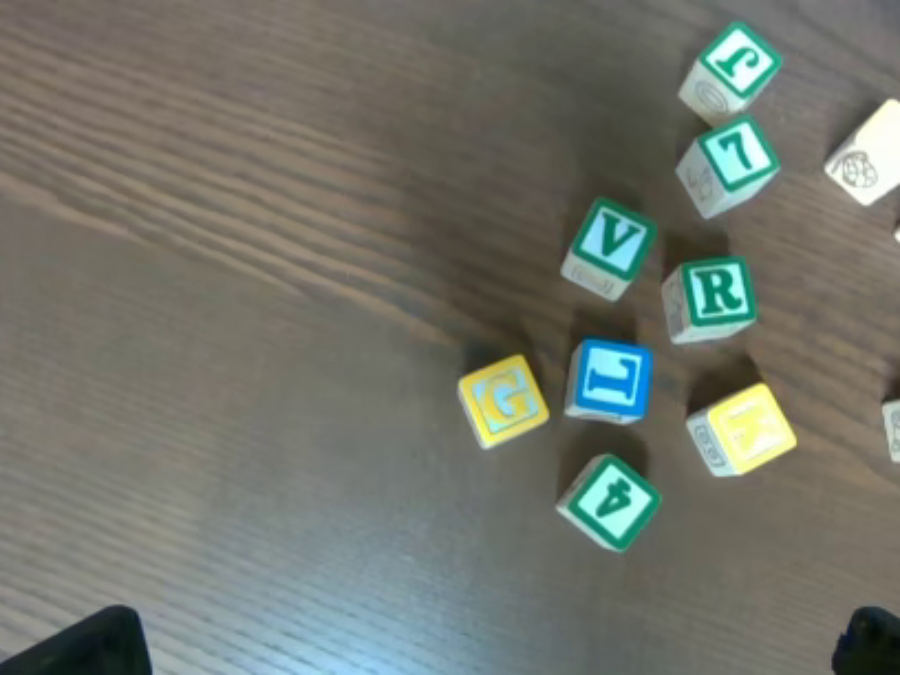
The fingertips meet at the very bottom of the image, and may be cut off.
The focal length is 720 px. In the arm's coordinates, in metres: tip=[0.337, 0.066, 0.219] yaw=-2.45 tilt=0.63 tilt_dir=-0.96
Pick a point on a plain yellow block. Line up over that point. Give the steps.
Plain yellow block: at (748, 418)
Where the gripper would land: (449, 562)
Error right in the picture ≈ 0.126 m
Error up in the picture ≈ 0.062 m
Picture right, in the arm's axes = (cos(yaw), sin(yaw)) = (cos(-2.45), sin(-2.45)) = (-0.770, -0.638)
Picture up, in the arm's axes = (-sin(yaw), cos(yaw)) = (0.638, -0.770)
Move = error right × picture right + error up × picture up = 0.126 × (-0.770, -0.638) + 0.062 × (0.638, -0.770) = (-0.057, -0.128) m
New position = tip + move = (0.337, 0.066) + (-0.057, -0.128) = (0.280, -0.062) m
Distance to move = √((-0.057)² + (-0.128)²) = 0.140 m
Lined up already (within 0.02 m)? 0.140 ≥ 0.02, so no
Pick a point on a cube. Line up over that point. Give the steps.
Cube: at (609, 504)
Where the gripper would land: (449, 562)
Error right in the picture ≈ 0.065 m
Error up in the picture ≈ 0.025 m
Picture right, in the arm's axes = (cos(yaw), sin(yaw)) = (cos(-2.45), sin(-2.45)) = (-0.770, -0.638)
Picture up, in the arm's axes = (-sin(yaw), cos(yaw)) = (0.638, -0.770)
Move = error right × picture right + error up × picture up = 0.065 × (-0.770, -0.638) + 0.025 × (0.638, -0.770) = (-0.034, -0.061) m
New position = tip + move = (0.337, 0.066) + (-0.034, -0.061) = (0.303, 0.005) m
Distance to move = √((-0.034)² + (-0.061)²) = 0.070 m
Lined up already (within 0.02 m)? 0.070 ≥ 0.02, so no
